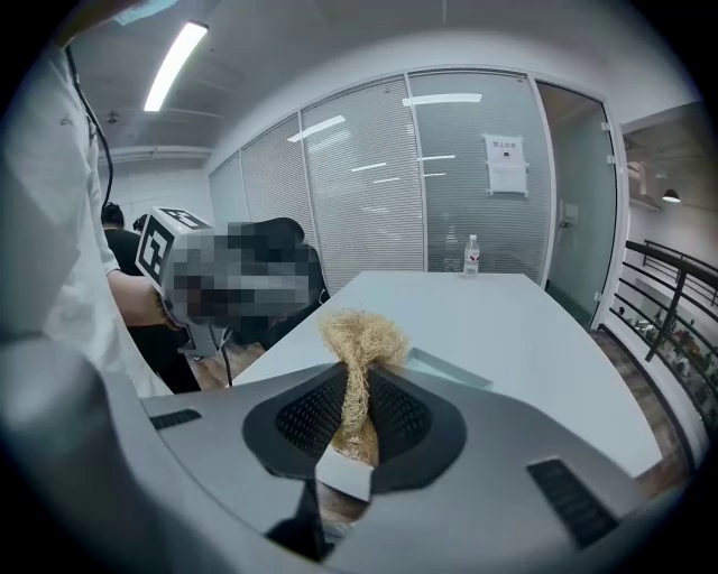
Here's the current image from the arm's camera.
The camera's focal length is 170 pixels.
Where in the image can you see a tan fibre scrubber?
column 361, row 338
